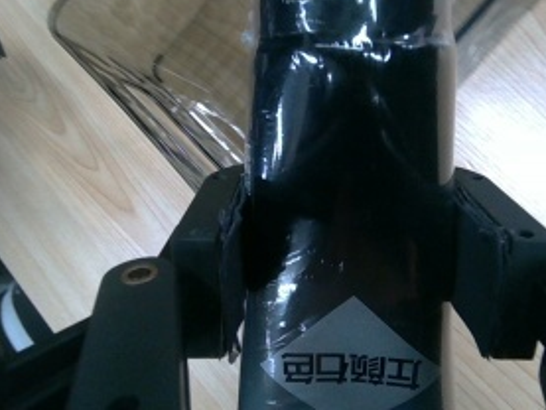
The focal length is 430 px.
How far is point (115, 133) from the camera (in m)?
0.277
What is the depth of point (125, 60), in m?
0.243
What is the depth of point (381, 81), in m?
0.075
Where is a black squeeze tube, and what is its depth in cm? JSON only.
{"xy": [349, 158], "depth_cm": 7.7}
